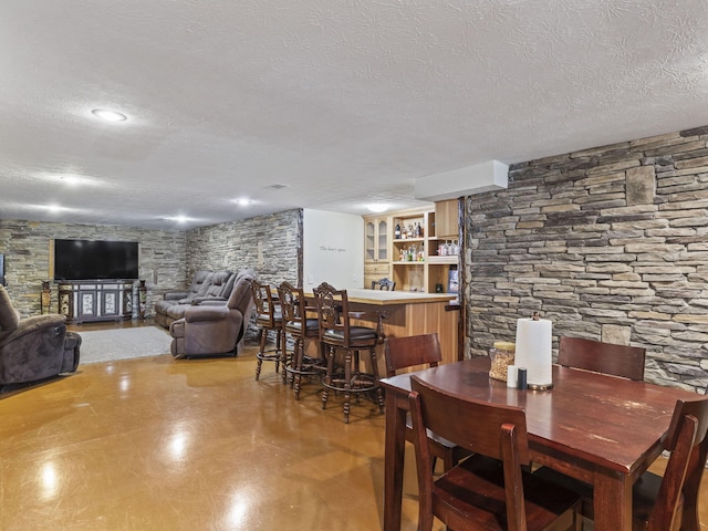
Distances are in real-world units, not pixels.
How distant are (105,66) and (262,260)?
5039 mm

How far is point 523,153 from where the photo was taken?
10.6ft

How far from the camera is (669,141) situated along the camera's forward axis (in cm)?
272

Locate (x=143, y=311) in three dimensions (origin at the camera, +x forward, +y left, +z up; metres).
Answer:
(9.12, 4.78, -1.04)

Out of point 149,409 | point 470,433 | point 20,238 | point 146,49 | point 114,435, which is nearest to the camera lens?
point 470,433

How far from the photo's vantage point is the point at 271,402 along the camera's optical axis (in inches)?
147

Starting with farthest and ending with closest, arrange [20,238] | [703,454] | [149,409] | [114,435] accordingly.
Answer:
[20,238]
[149,409]
[114,435]
[703,454]

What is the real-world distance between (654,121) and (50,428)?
15.6 feet

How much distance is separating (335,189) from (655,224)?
10.1ft

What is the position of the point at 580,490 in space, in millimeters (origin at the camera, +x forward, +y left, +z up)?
(1547, -870, -866)

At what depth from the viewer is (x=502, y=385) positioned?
177 cm

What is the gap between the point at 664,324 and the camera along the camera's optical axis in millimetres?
2764

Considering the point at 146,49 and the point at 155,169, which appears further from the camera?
the point at 155,169

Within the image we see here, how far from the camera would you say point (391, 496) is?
5.67 ft

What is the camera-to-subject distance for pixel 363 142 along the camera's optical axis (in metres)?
2.98

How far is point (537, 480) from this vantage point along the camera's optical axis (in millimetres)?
1524

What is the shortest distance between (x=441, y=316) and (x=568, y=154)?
1.79m

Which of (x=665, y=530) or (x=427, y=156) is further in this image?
(x=427, y=156)

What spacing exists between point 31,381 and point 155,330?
11.1 feet

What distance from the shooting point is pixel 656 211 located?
2.79 m

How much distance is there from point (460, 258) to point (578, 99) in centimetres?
200

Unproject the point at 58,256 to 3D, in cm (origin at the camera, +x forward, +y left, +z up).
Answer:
(828, 609, 19)

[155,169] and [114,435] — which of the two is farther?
[155,169]
